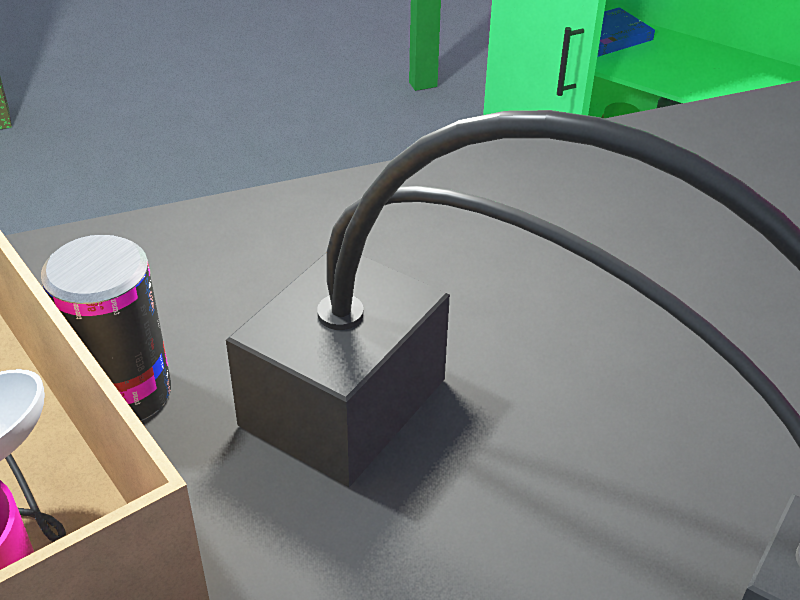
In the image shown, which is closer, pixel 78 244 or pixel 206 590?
pixel 206 590

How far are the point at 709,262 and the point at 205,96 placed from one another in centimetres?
214.3

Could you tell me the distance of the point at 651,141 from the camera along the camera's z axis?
0.458m

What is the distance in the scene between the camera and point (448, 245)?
0.870 m

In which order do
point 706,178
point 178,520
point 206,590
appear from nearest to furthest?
point 706,178 → point 178,520 → point 206,590

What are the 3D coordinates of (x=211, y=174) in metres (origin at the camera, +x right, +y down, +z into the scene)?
(-0.457, -0.304, 2.520)

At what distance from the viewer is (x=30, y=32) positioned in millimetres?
3040

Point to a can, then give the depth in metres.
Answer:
(113, 314), 0.648 metres

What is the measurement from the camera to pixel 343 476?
26.55 inches

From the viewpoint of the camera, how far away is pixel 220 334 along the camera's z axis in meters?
0.786

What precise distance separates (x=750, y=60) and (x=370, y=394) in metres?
1.576

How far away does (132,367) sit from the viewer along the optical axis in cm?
68.2

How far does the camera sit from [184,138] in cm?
263.5

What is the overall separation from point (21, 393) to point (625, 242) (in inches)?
19.70

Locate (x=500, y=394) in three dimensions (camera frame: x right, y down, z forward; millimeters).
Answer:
(72, 68, 744)

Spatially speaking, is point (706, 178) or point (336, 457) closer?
point (706, 178)

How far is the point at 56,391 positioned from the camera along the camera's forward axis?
0.719m

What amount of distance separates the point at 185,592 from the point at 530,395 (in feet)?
0.931
